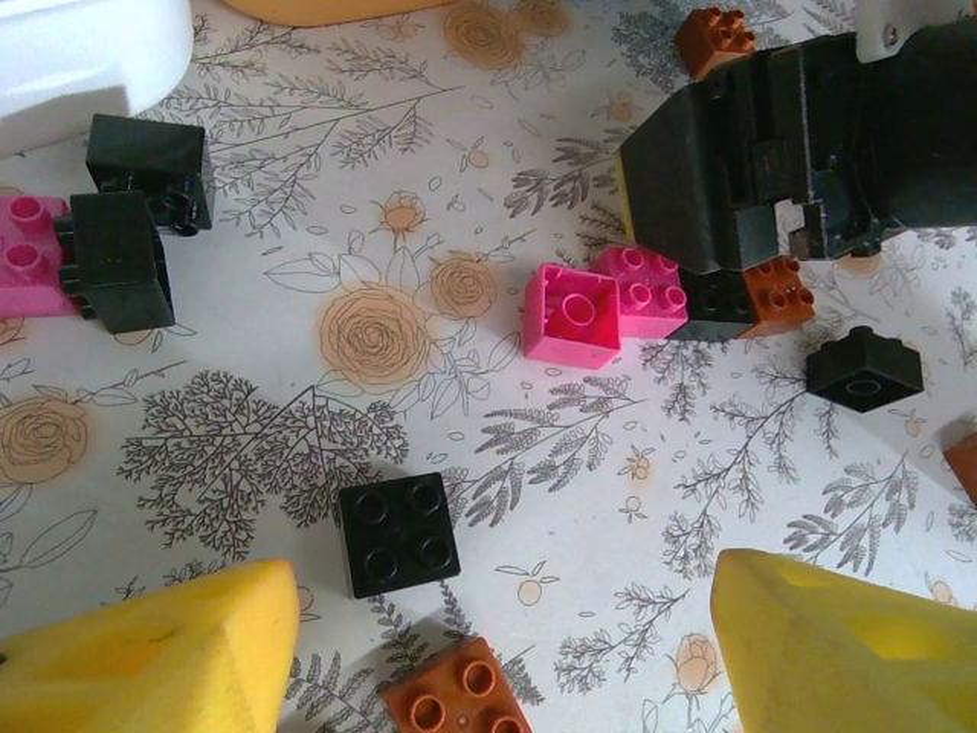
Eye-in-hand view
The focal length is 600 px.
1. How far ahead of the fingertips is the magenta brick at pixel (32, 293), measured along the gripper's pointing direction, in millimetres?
94 mm
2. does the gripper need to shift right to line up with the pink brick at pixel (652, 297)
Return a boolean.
true
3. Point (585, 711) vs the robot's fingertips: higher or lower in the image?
lower
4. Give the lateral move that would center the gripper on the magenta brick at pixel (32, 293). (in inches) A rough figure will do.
left by 5 in
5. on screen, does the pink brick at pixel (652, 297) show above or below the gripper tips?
above
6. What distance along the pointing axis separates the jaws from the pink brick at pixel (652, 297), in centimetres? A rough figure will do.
16 cm
